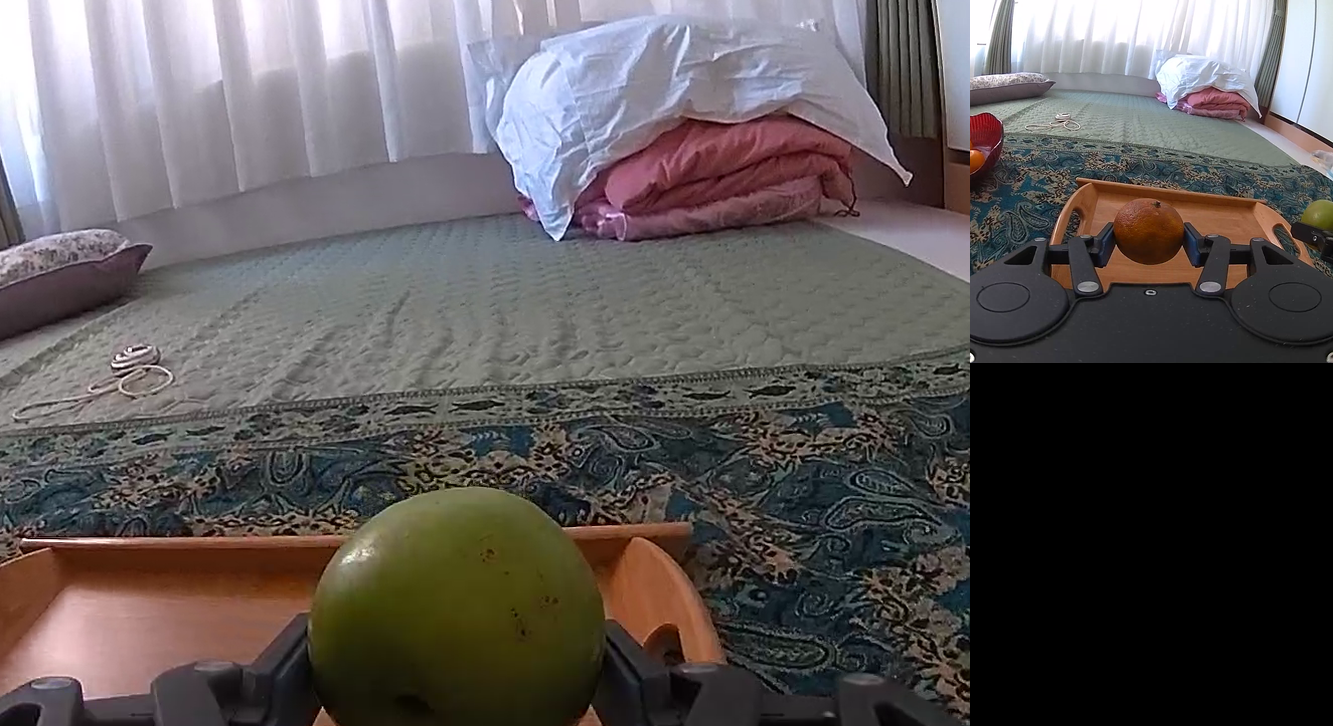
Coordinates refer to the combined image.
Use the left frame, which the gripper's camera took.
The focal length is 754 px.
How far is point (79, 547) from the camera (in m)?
0.39
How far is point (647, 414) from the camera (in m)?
0.52
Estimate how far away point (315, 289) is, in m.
1.11
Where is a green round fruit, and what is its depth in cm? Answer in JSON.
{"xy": [458, 633], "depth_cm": 10.7}
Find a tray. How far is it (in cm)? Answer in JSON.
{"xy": [146, 613], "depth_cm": 35.2}
